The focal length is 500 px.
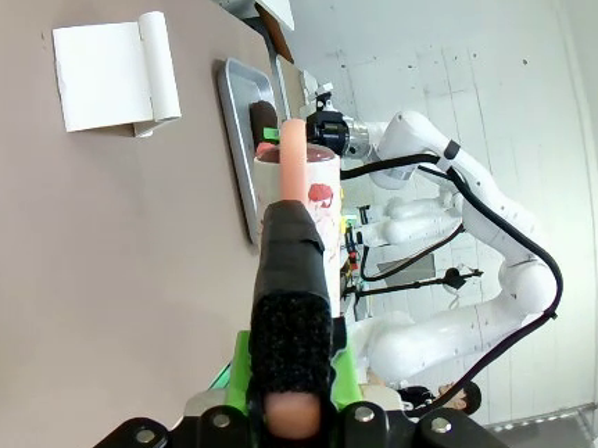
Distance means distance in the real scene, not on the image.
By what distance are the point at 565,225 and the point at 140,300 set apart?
3.686 metres

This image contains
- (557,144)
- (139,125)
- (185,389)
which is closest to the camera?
(139,125)

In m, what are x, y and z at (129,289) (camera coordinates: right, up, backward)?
(-0.172, -0.068, -0.493)

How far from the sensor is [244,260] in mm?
839

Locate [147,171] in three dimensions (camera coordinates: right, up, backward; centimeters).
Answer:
(-17.6, 6.1, -56.7)

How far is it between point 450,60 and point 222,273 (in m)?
3.297

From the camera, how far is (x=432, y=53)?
3535 millimetres

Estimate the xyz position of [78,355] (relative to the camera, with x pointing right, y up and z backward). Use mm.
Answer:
(-188, -116, -397)

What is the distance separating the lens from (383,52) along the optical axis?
3623 millimetres

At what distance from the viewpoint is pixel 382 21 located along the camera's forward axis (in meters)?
3.574

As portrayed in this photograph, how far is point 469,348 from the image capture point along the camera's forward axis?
38.90 inches

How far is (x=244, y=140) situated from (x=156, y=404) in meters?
0.551

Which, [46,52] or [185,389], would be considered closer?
[46,52]

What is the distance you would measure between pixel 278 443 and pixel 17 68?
0.386 meters

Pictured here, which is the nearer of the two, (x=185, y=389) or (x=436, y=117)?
(x=185, y=389)

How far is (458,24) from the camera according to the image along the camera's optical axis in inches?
135.26

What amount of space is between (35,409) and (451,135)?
3635 millimetres

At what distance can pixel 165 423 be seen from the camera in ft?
1.686

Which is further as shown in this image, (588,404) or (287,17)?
(588,404)

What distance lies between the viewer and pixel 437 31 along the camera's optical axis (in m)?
3.487

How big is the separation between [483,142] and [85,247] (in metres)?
3.551

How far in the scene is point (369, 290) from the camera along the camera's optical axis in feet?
9.042

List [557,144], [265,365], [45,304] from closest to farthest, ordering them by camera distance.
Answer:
[265,365]
[45,304]
[557,144]
